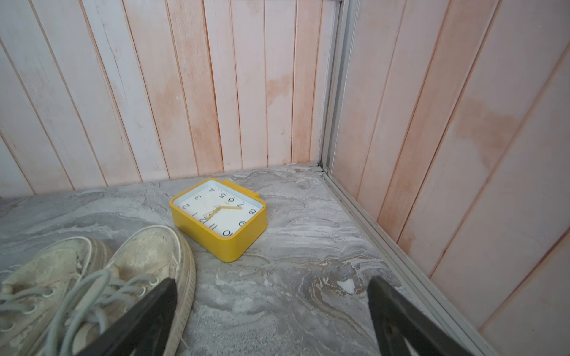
hey, could you tell me where the beige sneaker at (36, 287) is compared to the gripper's fingertips? i'd like x, y, z in centimeters, with the camera's axes being x right, y down, z forward.
(-23.5, 5.3, 10.2)
Give me the position of the yellow clock, taking the gripper's closed fingertip point as the reference, in centimeters along the camera axes (x right, y down, z forward).
(-8.8, 0.3, 22.2)
